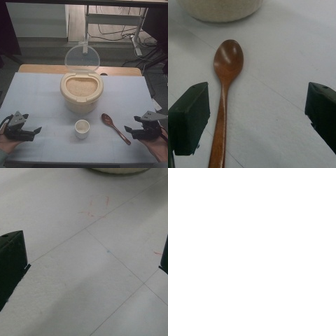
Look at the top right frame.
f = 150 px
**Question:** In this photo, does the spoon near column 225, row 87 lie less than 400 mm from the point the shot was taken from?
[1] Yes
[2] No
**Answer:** 1

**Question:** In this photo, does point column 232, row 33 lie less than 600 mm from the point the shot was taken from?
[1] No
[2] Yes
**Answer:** 2

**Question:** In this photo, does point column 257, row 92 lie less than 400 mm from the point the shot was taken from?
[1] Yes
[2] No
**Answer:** 1

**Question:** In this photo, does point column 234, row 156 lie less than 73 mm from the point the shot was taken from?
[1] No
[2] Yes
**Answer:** 1

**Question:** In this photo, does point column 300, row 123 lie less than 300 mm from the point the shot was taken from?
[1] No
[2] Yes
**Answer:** 2

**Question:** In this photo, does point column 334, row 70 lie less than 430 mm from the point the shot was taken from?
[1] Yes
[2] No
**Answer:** 1

